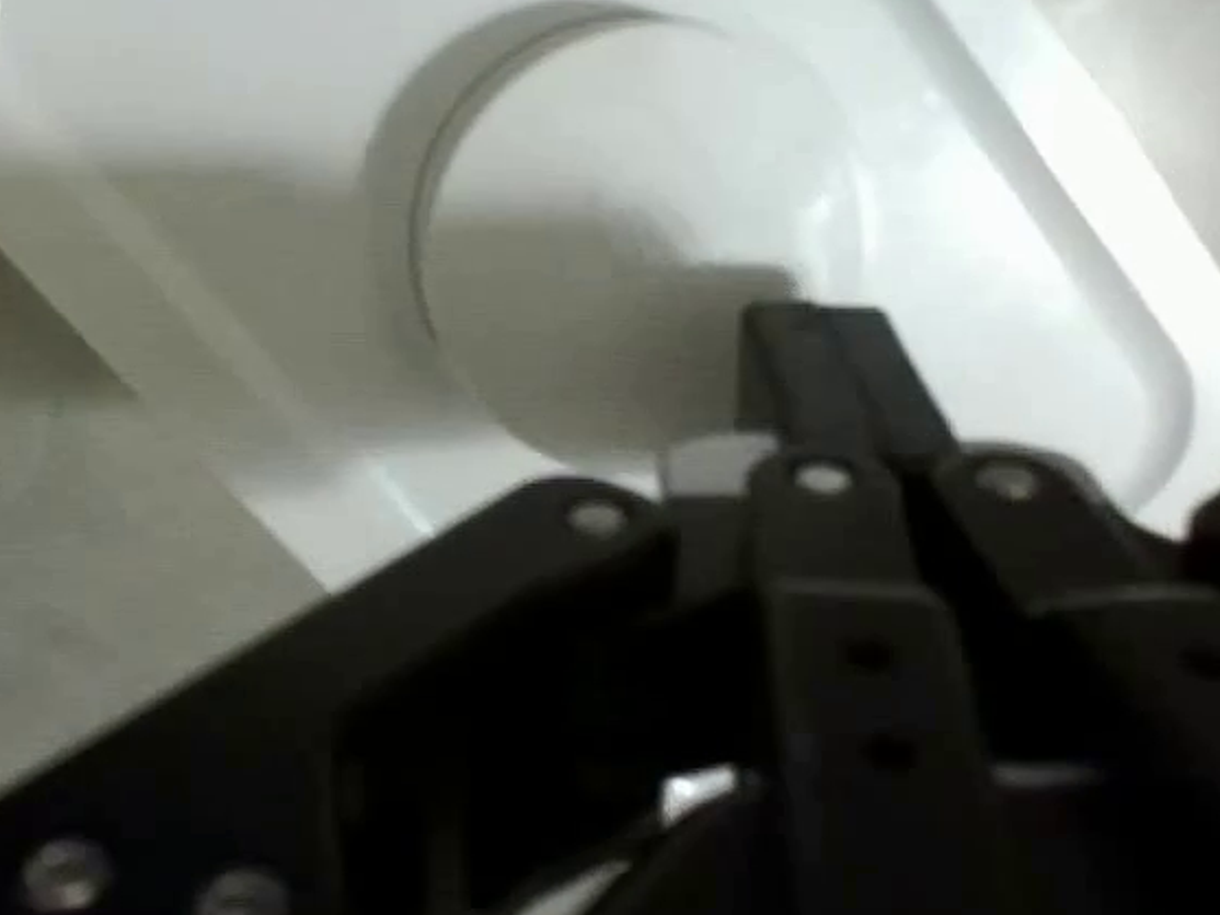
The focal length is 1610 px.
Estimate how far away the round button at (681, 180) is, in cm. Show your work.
Physical size ≈ 5.0 cm
Edges: (467, 387), (801, 64)
Size in the image = √((801 - 467)² + (387 - 64)²) = 465 px
Distance = focal length × physical size / size in the image = 1610 × 5.0 / 465 = 17.3 cm
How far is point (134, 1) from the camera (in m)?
0.169
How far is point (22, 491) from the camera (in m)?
0.339
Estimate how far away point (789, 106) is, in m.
0.172
